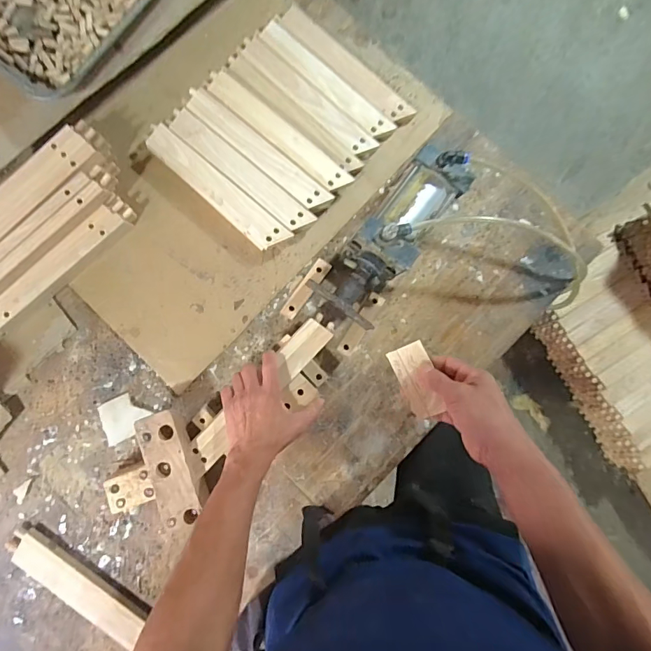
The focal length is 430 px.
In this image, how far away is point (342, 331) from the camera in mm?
718

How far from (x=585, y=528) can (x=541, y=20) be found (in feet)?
5.487

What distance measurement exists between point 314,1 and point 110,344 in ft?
2.303

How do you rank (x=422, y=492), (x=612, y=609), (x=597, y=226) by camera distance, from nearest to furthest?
(x=612, y=609), (x=422, y=492), (x=597, y=226)

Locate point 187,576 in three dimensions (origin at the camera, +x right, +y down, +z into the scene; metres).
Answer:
(-0.136, 0.237, 0.419)

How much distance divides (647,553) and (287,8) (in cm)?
174.8

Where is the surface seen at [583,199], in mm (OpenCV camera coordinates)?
(800, -409, 1454)

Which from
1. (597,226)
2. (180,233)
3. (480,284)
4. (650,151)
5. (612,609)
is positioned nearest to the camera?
(612,609)

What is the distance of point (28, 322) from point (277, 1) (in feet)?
2.282

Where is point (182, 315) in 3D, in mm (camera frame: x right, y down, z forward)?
(-237, -19, 677)

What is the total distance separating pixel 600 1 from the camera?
59.03 inches

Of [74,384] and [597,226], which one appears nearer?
[74,384]

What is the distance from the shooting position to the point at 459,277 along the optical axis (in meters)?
0.752

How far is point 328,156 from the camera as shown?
698 millimetres

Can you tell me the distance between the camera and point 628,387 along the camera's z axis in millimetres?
1283

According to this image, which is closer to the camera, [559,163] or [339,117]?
[339,117]

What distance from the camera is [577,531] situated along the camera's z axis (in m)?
0.433

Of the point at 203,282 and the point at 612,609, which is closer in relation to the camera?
the point at 612,609

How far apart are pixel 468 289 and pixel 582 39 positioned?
131.8cm

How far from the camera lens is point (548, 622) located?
468mm

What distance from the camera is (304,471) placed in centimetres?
70.4

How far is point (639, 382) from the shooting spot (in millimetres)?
1292

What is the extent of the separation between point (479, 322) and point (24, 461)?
30.15 inches
